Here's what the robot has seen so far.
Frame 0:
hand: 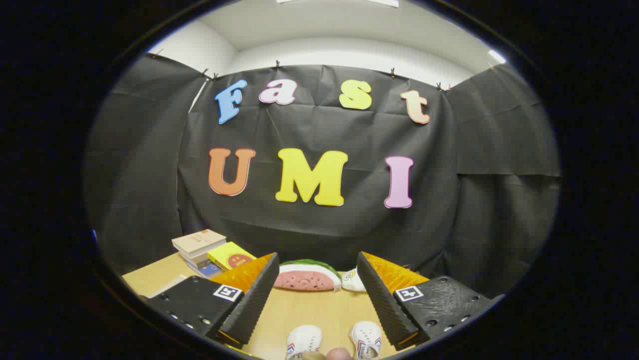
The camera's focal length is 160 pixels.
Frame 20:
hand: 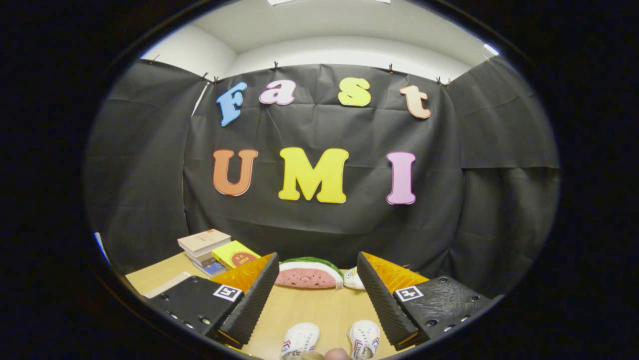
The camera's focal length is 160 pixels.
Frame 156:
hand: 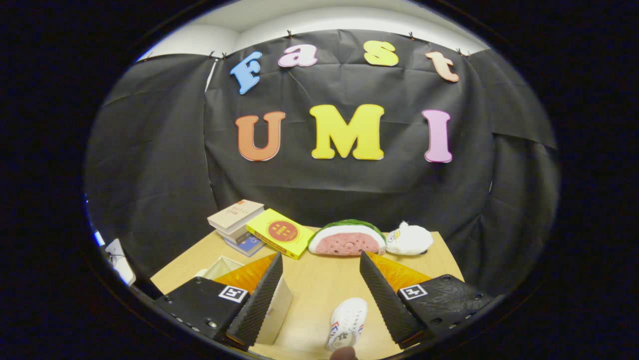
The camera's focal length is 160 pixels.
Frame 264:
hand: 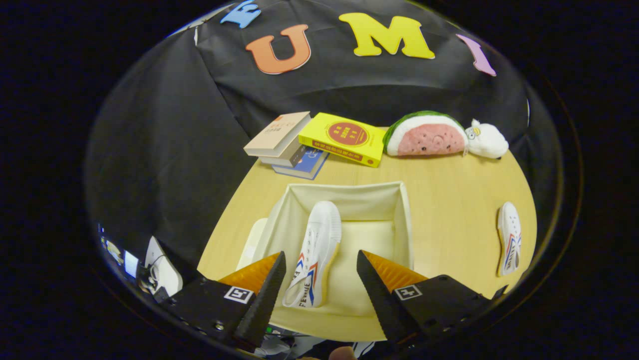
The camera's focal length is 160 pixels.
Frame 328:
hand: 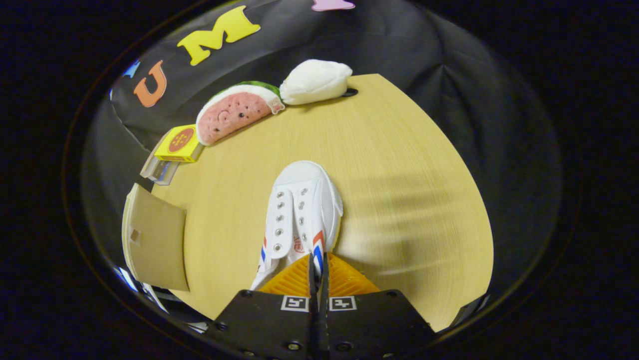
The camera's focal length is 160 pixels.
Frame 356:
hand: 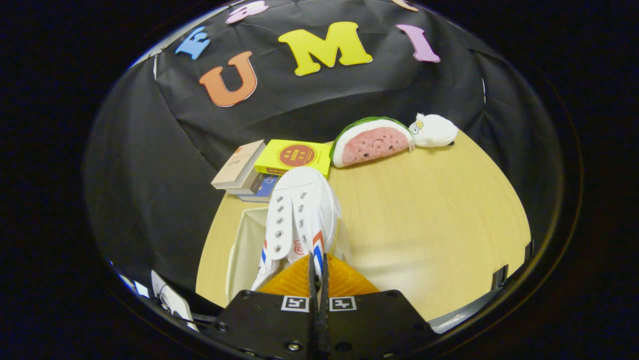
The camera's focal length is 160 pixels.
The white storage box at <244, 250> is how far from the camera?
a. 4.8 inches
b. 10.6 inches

b. 10.6 inches

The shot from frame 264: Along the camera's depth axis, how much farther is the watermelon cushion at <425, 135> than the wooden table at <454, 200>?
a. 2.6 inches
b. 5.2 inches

a. 2.6 inches

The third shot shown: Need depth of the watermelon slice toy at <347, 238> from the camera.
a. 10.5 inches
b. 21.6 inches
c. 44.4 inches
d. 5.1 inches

b. 21.6 inches

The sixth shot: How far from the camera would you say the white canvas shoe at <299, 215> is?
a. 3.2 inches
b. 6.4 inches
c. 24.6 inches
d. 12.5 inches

b. 6.4 inches

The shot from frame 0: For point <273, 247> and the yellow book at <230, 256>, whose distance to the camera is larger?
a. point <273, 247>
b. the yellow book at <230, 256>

a. point <273, 247>

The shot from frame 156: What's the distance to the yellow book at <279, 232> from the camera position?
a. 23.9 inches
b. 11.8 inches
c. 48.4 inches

a. 23.9 inches

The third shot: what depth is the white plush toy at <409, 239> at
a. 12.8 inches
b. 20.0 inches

b. 20.0 inches

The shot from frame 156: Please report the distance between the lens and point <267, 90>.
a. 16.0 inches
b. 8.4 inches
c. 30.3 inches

c. 30.3 inches

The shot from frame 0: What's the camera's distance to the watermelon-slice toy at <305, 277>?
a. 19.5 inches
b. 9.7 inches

a. 19.5 inches

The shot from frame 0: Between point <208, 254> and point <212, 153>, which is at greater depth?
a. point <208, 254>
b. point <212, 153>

b. point <212, 153>

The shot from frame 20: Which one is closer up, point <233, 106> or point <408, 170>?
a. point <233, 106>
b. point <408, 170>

b. point <408, 170>

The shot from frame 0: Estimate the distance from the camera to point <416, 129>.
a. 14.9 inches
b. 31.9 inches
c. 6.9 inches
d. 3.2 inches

b. 31.9 inches

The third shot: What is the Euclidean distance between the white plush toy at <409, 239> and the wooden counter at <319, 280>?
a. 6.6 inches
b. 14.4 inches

b. 14.4 inches

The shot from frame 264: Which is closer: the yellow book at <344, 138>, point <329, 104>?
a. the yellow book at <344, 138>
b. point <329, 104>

a. the yellow book at <344, 138>

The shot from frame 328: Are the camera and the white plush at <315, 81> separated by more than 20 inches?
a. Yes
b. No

b. No

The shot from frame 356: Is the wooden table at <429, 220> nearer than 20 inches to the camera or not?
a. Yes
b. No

a. Yes

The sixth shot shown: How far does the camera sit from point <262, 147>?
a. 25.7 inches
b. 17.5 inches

a. 25.7 inches

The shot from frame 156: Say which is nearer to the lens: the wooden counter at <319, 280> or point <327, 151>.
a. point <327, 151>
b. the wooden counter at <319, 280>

b. the wooden counter at <319, 280>

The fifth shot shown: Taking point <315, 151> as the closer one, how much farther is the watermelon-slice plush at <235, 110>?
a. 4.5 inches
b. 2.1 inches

b. 2.1 inches

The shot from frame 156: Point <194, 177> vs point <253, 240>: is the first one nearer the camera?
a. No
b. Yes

a. No

